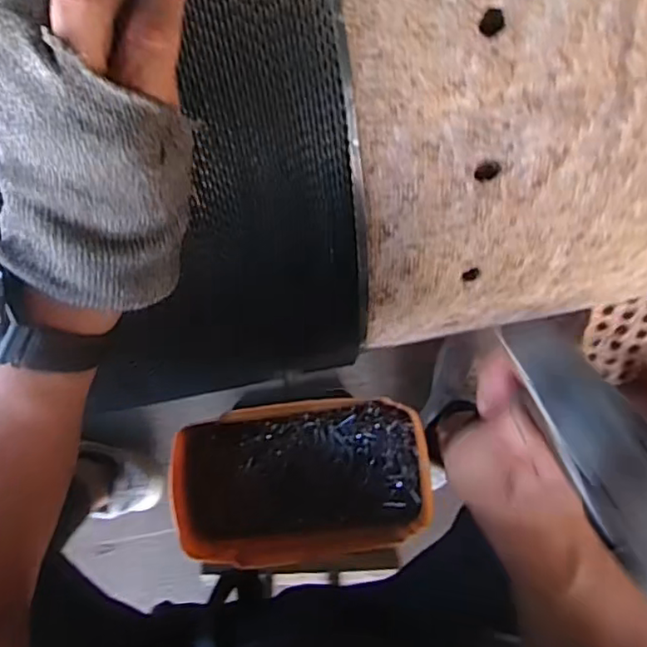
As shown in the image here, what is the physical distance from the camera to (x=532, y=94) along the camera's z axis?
13.25 inches

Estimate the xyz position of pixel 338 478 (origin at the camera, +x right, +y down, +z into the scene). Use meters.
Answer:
(0.013, 0.138, 0.539)

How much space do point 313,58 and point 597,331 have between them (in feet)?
2.157

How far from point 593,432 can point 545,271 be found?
28.8cm

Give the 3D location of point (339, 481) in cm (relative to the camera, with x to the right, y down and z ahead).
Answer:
(1.4, 14.1, 54.0)

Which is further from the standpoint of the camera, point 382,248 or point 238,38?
point 382,248

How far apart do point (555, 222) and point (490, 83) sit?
11.2 centimetres

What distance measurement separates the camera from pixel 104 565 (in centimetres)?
86.3

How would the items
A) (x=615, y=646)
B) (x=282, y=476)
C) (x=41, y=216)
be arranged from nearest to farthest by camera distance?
(x=41, y=216), (x=615, y=646), (x=282, y=476)

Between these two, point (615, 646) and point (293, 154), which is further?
point (615, 646)

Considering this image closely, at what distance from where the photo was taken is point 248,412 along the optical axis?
0.528m

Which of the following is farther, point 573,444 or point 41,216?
point 41,216

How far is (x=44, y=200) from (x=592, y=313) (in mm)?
724

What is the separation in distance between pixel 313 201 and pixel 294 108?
0.054m

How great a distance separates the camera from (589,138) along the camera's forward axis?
35.9 cm

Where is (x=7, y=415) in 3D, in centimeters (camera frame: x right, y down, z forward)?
(-15.5, 4.5, 29.0)

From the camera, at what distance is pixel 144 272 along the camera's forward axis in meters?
0.285

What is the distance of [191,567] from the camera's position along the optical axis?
892mm

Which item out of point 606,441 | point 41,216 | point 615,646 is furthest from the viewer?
point 615,646

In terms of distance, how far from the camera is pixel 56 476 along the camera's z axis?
1.075 feet

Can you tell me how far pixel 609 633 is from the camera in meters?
0.362

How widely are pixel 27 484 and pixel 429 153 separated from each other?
28.4 centimetres

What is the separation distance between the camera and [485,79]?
328 millimetres
